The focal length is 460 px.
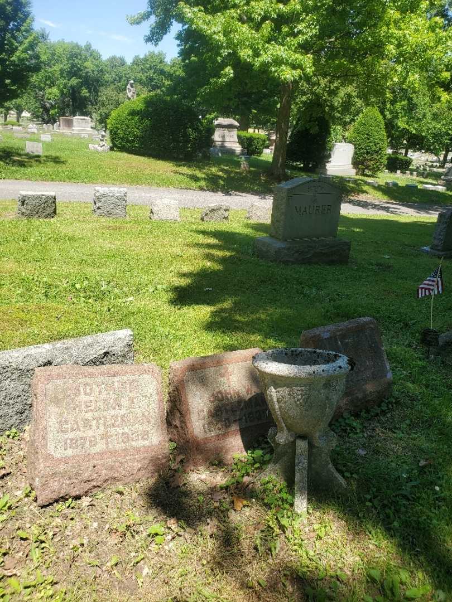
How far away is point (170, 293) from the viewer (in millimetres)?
6719

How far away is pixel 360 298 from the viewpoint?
7.16 meters

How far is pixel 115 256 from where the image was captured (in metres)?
8.09

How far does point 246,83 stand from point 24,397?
1794cm

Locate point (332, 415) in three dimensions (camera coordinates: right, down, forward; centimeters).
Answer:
(71, 76, 305)

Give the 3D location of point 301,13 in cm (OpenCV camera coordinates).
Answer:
(245, -942, 1496)

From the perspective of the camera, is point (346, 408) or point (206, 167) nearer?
point (346, 408)

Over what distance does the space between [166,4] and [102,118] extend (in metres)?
19.6

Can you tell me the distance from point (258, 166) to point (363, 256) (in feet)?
52.9

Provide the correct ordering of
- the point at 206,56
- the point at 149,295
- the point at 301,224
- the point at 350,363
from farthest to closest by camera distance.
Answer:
the point at 206,56 > the point at 301,224 > the point at 149,295 > the point at 350,363

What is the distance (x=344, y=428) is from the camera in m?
3.99

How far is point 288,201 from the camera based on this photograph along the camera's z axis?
8.91m

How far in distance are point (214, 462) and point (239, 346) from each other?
1798 mm

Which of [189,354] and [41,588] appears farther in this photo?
[189,354]

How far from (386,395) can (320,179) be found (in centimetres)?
580

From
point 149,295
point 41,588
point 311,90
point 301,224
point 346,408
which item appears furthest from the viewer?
point 311,90

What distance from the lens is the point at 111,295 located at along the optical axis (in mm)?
6336

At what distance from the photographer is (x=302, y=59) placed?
1445cm

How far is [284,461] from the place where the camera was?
3.21m

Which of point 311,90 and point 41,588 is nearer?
point 41,588

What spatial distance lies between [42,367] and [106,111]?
3684 centimetres

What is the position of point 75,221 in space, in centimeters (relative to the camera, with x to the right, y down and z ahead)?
(-344, -183, 1048)

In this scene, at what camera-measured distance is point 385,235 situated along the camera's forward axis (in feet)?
42.3
